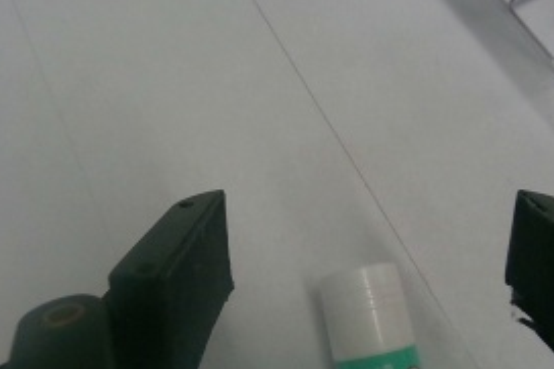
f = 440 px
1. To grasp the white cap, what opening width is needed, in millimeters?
About 24 millimeters
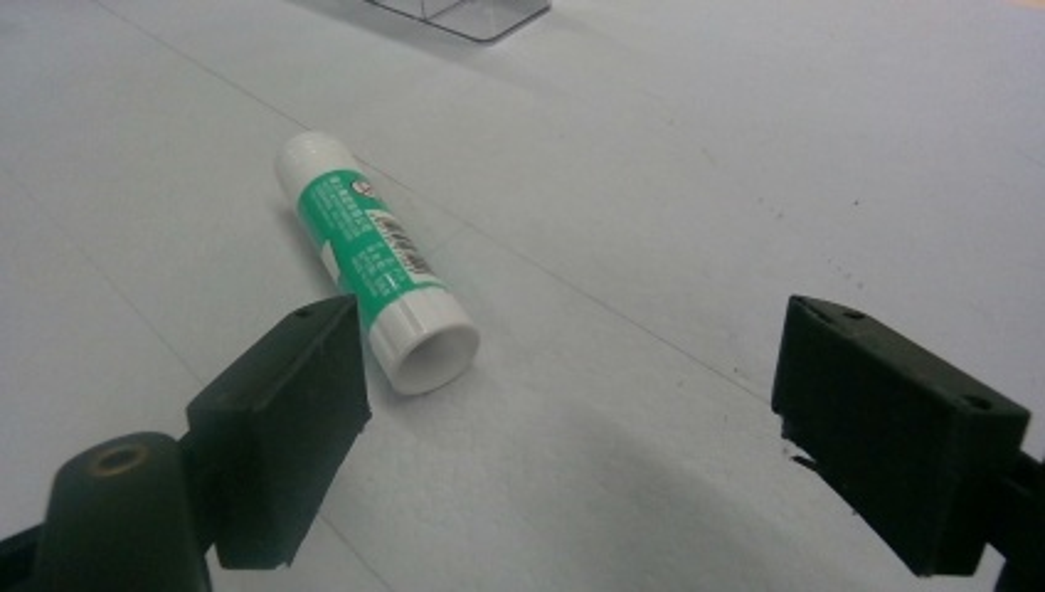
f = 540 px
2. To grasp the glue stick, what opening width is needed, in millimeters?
About 23 millimeters
